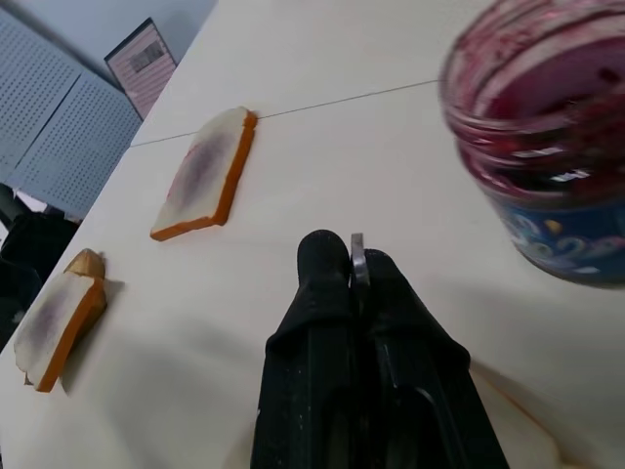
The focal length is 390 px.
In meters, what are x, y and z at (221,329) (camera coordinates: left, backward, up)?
(0.057, -0.251, -0.063)

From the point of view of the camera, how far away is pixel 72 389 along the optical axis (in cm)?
35.7

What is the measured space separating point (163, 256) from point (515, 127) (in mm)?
333

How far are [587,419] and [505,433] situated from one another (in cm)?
2.4

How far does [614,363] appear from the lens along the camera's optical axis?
0.387 ft

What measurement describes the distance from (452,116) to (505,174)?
21 millimetres

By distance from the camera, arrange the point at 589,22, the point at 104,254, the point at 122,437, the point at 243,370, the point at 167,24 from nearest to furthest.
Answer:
the point at 589,22, the point at 243,370, the point at 122,437, the point at 104,254, the point at 167,24

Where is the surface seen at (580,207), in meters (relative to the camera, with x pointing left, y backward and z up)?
(-0.070, -0.098, 0.007)

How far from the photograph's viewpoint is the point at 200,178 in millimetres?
356

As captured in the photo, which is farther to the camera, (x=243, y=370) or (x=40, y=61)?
(x=40, y=61)

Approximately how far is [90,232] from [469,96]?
59.6 cm

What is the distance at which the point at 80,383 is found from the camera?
352mm

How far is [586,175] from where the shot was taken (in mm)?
89

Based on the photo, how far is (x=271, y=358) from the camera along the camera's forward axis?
6.6 centimetres

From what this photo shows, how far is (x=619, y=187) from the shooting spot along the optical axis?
0.090 m

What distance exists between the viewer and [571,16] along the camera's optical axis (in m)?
0.091

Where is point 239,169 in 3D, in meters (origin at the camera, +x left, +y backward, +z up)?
(0.059, -0.335, 0.056)

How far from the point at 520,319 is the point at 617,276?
0.034 m

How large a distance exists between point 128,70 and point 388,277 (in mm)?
1186

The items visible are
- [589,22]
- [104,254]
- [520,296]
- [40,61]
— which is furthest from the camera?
[40,61]

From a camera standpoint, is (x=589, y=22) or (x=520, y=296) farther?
(x=520, y=296)

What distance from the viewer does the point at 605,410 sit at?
11.4cm

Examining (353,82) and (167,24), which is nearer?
(353,82)
